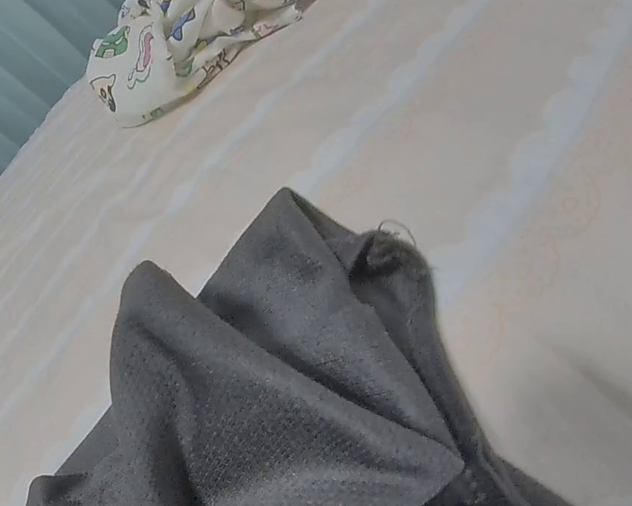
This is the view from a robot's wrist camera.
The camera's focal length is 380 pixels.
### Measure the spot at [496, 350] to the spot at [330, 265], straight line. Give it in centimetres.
5.1 centimetres

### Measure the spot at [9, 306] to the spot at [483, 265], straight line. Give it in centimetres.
35.0 centimetres

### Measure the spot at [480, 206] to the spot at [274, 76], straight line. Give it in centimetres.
17.7 centimetres

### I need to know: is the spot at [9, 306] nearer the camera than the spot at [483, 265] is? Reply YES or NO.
NO

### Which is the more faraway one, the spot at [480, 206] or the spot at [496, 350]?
The spot at [480, 206]

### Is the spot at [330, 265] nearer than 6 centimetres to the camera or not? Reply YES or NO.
NO

